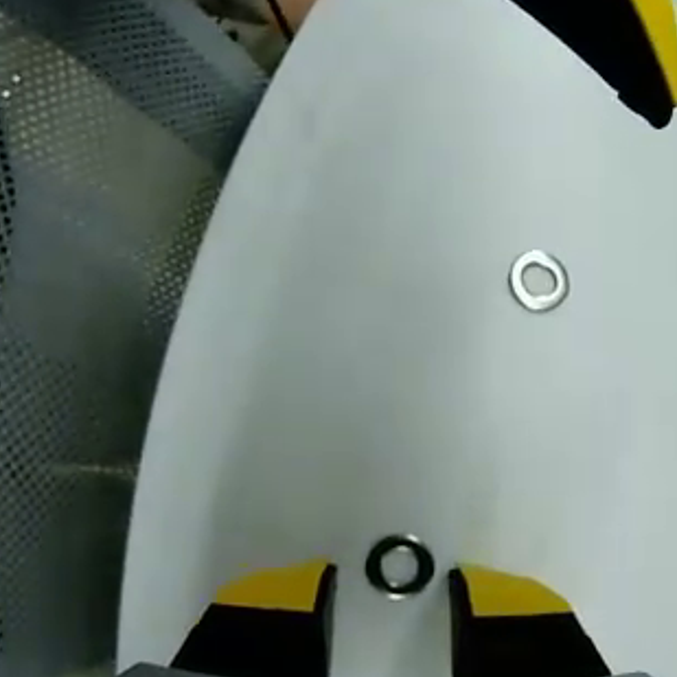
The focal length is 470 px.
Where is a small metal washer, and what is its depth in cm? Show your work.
Location: (548, 301)
Edges: (515, 259), (559, 303)
Size in pixels = √((559 - 515)² + (303 - 259)²) = 62 px
Real size ≈ 1.9 cm
Distance = focal length × real size / size in pixels = 470 × 1.9 / 62 = 14.4 cm
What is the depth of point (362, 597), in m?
0.12
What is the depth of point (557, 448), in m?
0.13
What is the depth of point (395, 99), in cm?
15.6
